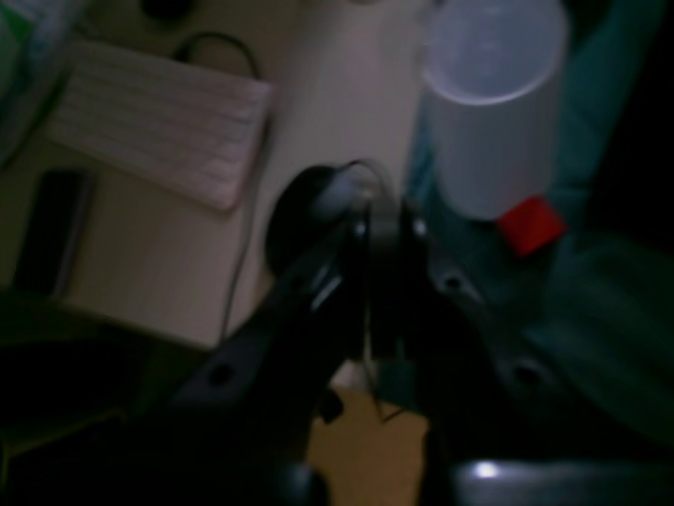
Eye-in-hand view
- I'd like the distance from the camera to the spot at pixel column 163, row 164.
- approximately 39.0 cm
- I'd like the distance from the camera to the spot at pixel column 178, row 228.
- approximately 37.5 cm
- I'd like the distance from the camera to the spot at pixel column 270, row 86.
- approximately 34.7 cm
- I'd like the distance from the camera to the spot at pixel column 587, row 119.
- approximately 24.5 cm
- I'd like the distance from the camera to the spot at pixel column 506, row 159.
- approximately 19.0 cm
